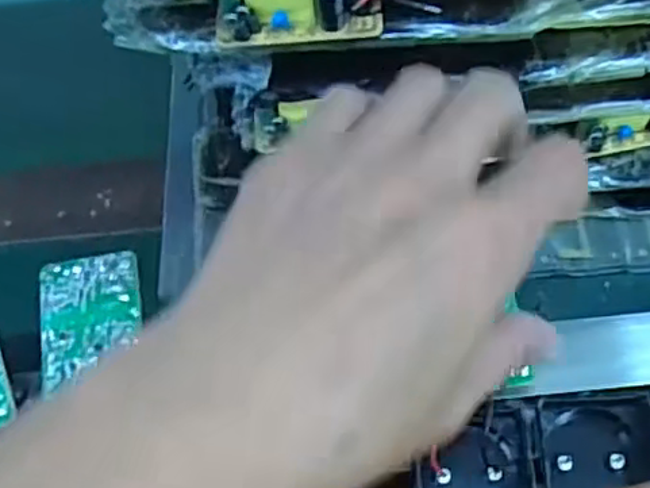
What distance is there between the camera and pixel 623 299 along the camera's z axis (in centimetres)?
37.7

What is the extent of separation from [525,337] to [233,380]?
111mm

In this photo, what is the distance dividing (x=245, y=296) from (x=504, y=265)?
0.066 meters

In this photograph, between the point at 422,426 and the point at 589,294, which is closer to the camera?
the point at 422,426

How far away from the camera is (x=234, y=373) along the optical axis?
18.1cm

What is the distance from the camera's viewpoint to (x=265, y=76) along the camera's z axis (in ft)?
1.037

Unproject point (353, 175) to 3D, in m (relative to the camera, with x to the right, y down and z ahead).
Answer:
(0.008, -0.019, 0.209)

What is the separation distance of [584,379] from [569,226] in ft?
0.293

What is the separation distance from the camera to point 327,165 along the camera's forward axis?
0.214 m

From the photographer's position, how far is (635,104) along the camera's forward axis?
338 mm

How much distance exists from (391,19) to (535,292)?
15.8cm

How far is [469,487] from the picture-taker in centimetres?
28.4

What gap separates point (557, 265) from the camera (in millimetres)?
376

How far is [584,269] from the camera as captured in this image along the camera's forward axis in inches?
14.80

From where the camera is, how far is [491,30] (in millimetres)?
294

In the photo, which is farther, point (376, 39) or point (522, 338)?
point (376, 39)

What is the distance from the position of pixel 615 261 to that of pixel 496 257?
204mm

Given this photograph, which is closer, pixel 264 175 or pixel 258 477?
pixel 258 477

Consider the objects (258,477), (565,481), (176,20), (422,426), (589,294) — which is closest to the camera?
(258,477)

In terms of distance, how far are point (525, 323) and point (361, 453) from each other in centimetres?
8.6

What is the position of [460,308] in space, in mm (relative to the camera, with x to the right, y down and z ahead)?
(33, 16, 188)

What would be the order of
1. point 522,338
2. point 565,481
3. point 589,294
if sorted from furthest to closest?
point 589,294
point 565,481
point 522,338

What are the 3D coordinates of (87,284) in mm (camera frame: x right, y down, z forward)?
(-93, 16, 304)
